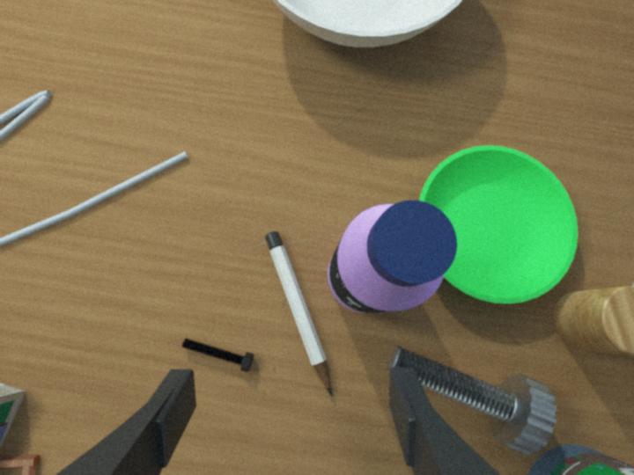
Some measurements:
[request] distance from camera to the pencil @ <298, 307> in inches? Tell me briefly.
[reply] The depth is 9.0 in.
[request] Estimate the camera's range to the cylinder @ <598, 320>. [inches] Tell me briefly.
[reply] Somewhere near 8.0 in.
[request] The bottle @ <392, 257> — depth in inches? Tell me briefly.
[reply] The depth is 5.4 in.
[request] the depth at the bolt @ <220, 354> in inches? Tell me briefly.
[reply] 8.7 in, roughly.
